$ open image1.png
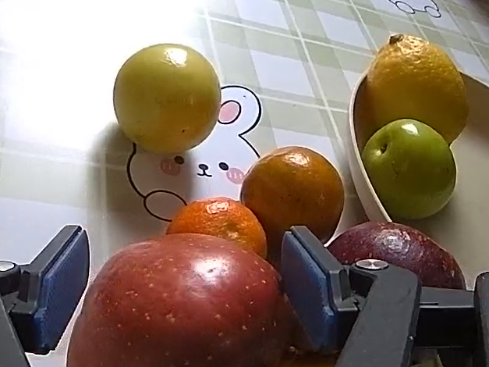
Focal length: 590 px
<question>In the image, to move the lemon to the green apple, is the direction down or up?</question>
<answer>down</answer>
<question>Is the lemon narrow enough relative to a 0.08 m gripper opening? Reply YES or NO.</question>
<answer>YES</answer>
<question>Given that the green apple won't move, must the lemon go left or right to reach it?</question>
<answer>right</answer>
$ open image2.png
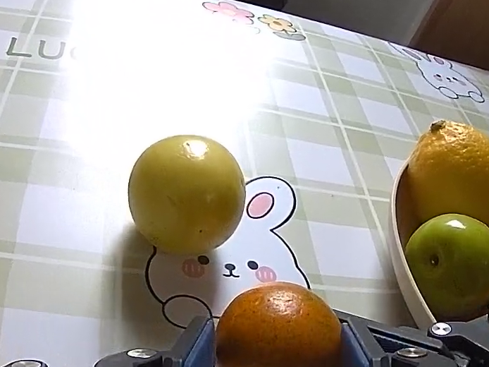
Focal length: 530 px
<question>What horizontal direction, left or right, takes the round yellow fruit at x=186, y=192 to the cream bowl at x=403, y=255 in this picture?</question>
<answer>right</answer>
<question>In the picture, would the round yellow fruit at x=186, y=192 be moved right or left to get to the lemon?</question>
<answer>right</answer>
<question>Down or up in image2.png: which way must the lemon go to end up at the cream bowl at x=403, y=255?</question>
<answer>down</answer>
